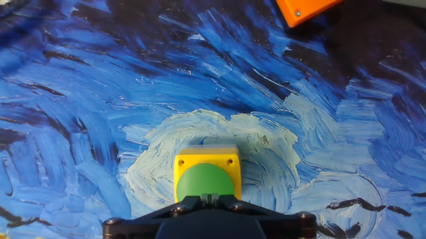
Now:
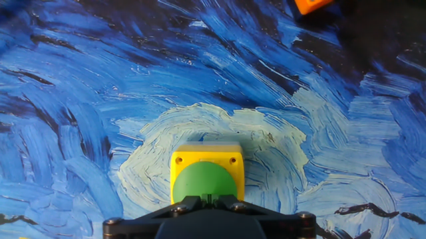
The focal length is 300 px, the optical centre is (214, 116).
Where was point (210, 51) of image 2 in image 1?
[208, 61]
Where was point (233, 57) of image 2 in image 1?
[229, 66]
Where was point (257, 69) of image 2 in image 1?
[251, 77]
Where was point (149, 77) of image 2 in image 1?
[152, 87]
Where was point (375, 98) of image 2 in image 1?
[360, 101]
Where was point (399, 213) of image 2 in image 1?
[386, 206]
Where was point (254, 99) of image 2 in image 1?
[249, 104]
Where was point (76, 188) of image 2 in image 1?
[87, 190]
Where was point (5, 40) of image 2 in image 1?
[20, 56]
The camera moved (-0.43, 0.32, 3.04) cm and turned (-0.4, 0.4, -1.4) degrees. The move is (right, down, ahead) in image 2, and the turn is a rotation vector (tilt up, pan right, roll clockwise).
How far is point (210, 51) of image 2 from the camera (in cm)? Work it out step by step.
In image 1: (208, 61)
Lens distortion: small
Corrected for the turn = (208, 61) rotated by (0.4, -0.4, 1.4) degrees = (207, 59)
Disparity in y = 59 - 51 = 8 px, too small to triangulate
Depth by eye: about 34.2 cm
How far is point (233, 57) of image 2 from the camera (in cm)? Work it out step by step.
In image 1: (229, 66)
Lens distortion: small
Corrected for the turn = (229, 66) rotated by (0.4, -0.4, 1.4) degrees = (228, 64)
Disparity in y = 64 - 57 = 7 px, too small to triangulate
Depth by eye: about 34.1 cm
